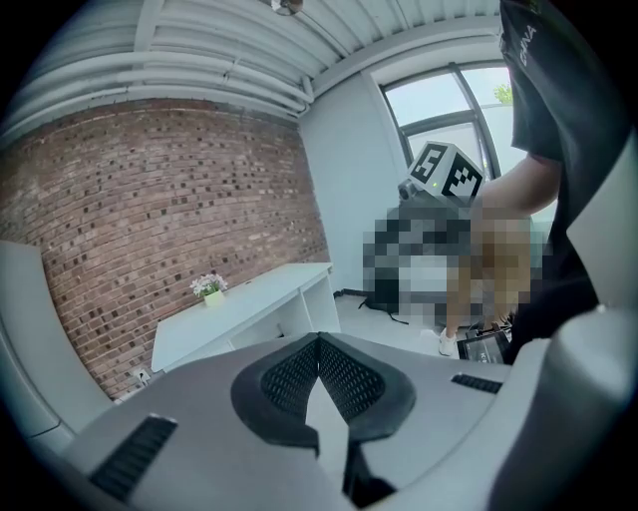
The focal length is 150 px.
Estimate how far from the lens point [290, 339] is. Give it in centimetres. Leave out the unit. 9.5
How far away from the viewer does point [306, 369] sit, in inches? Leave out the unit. 3.4
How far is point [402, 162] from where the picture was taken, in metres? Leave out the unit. 1.260
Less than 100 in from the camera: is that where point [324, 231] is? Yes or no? Yes
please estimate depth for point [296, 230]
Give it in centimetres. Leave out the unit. 172.7
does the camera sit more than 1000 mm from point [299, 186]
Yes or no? Yes
